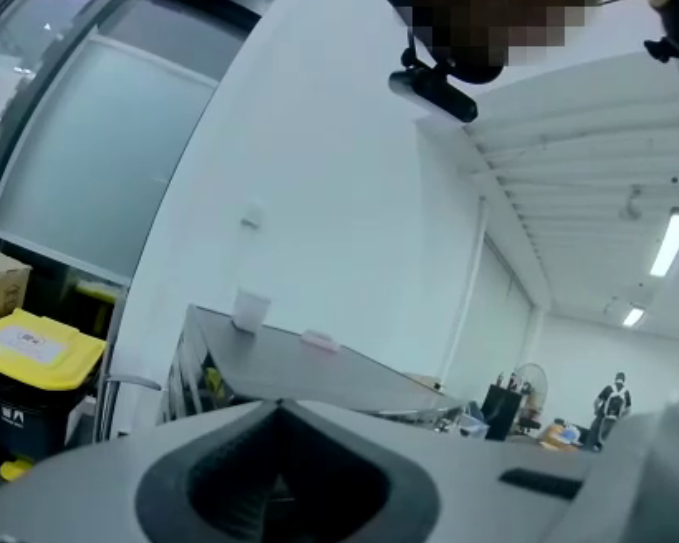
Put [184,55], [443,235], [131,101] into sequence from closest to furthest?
[131,101] < [184,55] < [443,235]

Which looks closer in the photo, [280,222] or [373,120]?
[280,222]

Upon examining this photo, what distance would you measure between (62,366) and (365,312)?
4.325ft

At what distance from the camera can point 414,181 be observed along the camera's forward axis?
5.128 ft

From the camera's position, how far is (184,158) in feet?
2.488

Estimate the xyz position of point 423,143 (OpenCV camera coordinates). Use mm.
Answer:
(587, -851, 1610)

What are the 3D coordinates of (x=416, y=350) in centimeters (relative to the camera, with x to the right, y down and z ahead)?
(55.0, 54.1, 173.0)

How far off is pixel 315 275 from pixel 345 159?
23.64 inches

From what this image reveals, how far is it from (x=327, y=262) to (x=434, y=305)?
101.3 cm

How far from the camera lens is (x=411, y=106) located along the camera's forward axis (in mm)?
1534

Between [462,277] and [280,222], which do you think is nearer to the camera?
[280,222]

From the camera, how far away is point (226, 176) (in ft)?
2.863

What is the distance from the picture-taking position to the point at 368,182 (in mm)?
1318

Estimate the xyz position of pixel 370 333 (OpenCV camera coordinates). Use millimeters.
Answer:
(180, 350, 1417)

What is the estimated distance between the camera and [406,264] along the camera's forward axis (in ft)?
5.120

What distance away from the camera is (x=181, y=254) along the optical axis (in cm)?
79.2

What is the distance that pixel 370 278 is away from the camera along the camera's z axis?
137.5 cm

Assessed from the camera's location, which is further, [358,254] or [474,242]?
[474,242]

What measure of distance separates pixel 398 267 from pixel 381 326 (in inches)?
14.27

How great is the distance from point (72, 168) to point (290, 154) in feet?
3.364

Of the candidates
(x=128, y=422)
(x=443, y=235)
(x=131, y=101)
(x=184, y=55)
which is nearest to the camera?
(x=128, y=422)

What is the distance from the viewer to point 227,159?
870mm

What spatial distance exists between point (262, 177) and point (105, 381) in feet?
2.959
